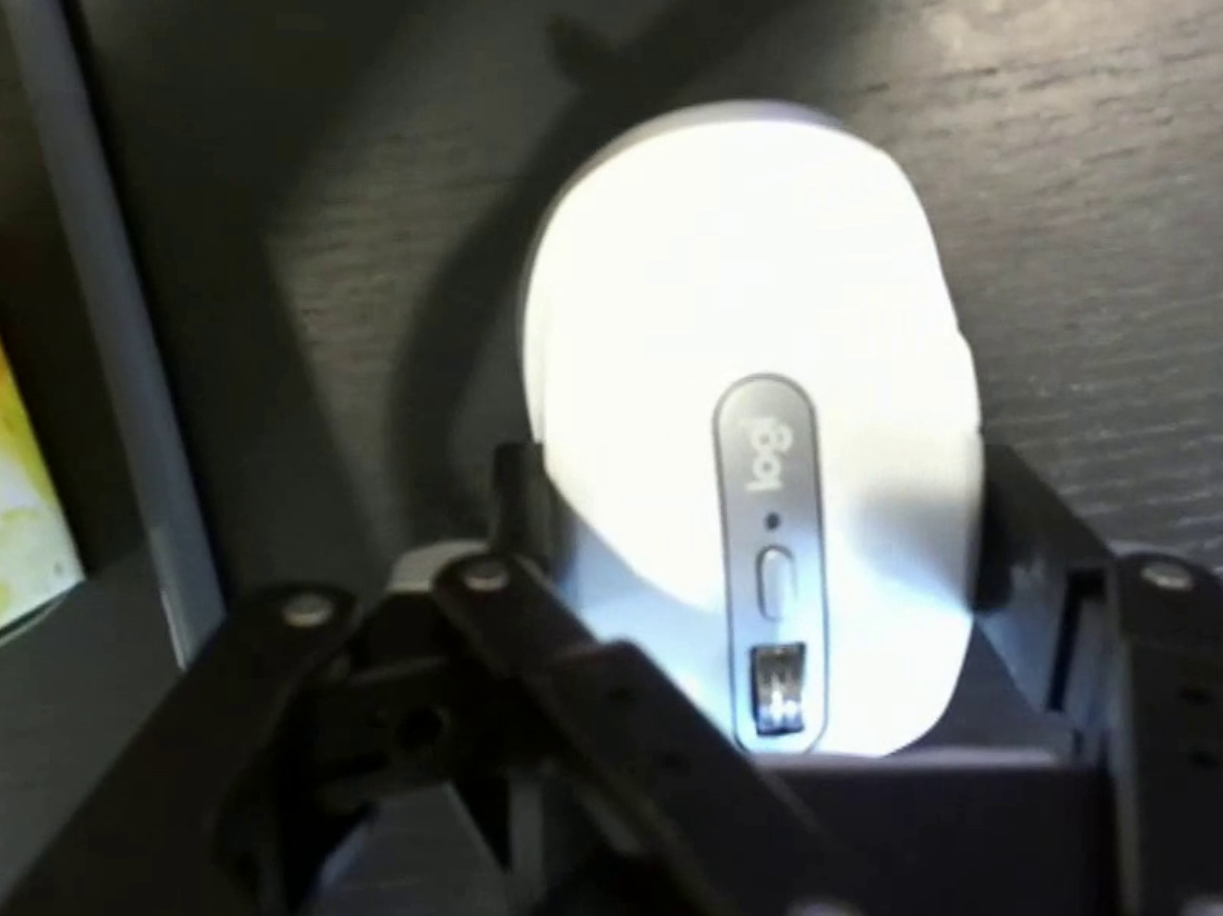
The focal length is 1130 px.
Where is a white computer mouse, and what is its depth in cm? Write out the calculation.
Location: (741, 344)
Endpoints: (543, 463), (978, 405)
Apparent span = √((978 - 543)² + (463 - 405)²) = 439 px
True span ≈ 5.6 cm
Distance from the camera = focal length × true span / apparent span = 1130 × 5.6 / 439 = 14.4 cm
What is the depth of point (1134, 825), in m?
0.079
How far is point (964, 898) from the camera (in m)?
0.082
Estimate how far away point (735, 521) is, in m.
0.145
